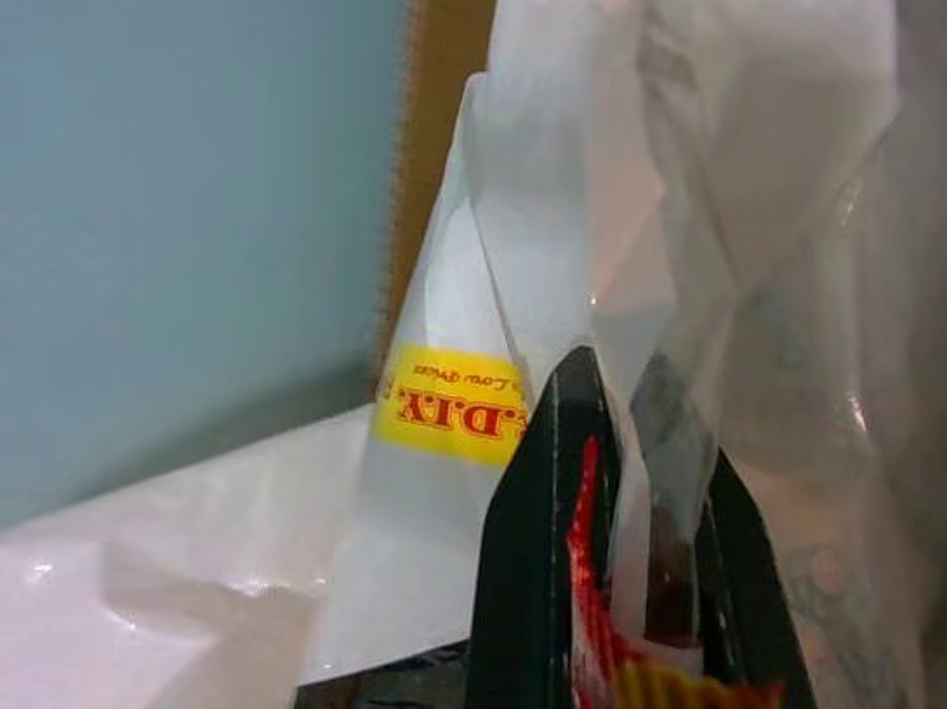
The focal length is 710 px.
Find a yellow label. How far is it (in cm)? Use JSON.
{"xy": [449, 405], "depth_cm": 11.8}
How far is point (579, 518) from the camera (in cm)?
6.8
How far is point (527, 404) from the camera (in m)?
0.113
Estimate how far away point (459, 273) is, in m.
0.121
